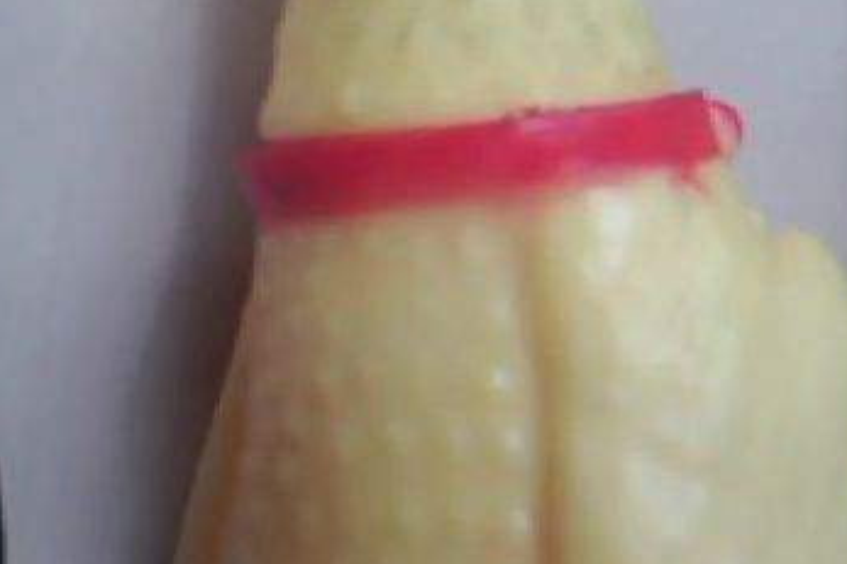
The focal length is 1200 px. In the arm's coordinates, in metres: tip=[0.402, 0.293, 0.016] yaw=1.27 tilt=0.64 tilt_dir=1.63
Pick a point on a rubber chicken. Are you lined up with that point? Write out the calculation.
Rubber chicken: at (552, 526)
Where the gripper would land if lowered vertically: (476, 488)
Error right in the picture ~ -0.014 m (as if seen from straight overhead; perspective puts the point's pixel right of the landing spot)
Error up in the picture ~ 0.010 m (as if seen from straight overhead; perspective puts the point's pixel below the landing spot)
Picture right, in the arm's axes = (cos(yaw), sin(yaw)) = (cos(1.27), sin(1.27)) = (0.296, 0.955)
Picture up, in the arm's axes = (-sin(yaw), cos(yaw)) = (-0.955, 0.296)
Move = error right * picture right + error up * picture up = -0.014 * (0.296, 0.955) + 0.010 * (-0.955, 0.296) = (-0.014, -0.010) m
Target = tip + move = (0.402, 0.293) + (-0.014, -0.010) = (0.388, 0.283) m
Distance to move = sqrt((-0.014)**2 + (-0.010)**2) = 0.017 m
Lined up (within 0.02 m)? 0.017 < 0.02, so yes
